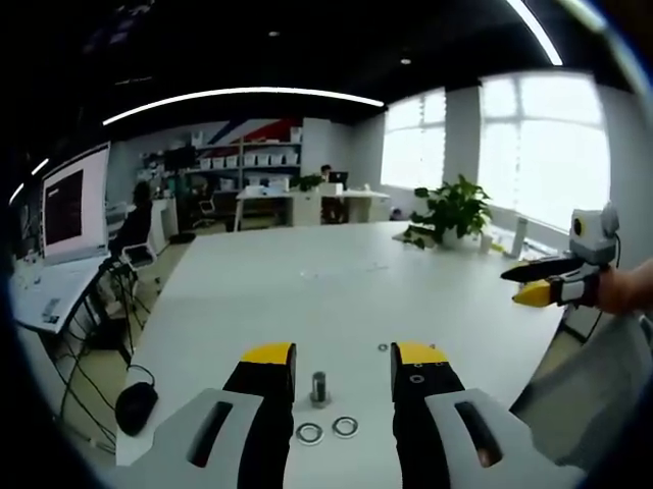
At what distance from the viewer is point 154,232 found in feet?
7.489

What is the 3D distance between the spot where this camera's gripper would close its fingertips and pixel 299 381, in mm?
248

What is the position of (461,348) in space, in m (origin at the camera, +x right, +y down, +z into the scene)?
(0.251, 0.206, 0.360)

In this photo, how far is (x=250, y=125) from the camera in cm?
417.6

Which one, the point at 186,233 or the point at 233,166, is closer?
the point at 186,233

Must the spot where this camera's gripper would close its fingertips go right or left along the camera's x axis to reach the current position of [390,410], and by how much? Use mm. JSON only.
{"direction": "right", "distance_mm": 78}

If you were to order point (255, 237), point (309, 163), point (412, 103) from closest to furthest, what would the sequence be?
point (255, 237) < point (412, 103) < point (309, 163)

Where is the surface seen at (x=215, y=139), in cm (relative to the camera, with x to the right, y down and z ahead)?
(-286.0, -254.5, 392.9)

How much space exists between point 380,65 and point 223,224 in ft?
12.771

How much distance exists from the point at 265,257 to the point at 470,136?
2800 millimetres

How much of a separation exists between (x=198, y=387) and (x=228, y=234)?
0.927 m

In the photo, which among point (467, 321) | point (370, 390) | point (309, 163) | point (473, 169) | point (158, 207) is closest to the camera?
point (370, 390)

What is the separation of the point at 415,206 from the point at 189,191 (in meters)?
4.528

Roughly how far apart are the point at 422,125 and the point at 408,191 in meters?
1.176

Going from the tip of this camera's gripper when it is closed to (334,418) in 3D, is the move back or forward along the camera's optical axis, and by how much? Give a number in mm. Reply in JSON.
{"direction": "forward", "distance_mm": 114}

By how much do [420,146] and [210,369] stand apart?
370.6 centimetres

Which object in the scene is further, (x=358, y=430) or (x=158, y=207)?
(x=158, y=207)

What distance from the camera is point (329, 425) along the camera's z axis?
225 mm

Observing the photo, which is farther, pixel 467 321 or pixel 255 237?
pixel 255 237

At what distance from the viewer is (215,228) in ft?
11.262

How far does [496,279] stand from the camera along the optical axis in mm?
650

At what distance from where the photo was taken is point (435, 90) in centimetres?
250.1

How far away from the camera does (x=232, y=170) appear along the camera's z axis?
421.5 centimetres

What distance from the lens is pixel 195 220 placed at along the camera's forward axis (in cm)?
371.0

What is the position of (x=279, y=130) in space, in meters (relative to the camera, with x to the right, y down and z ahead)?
(-1.442, -2.818, 4.466)

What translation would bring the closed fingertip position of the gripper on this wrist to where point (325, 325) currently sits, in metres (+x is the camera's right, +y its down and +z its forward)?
(-0.027, 0.113, 0.319)

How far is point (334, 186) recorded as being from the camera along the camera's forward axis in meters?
3.049
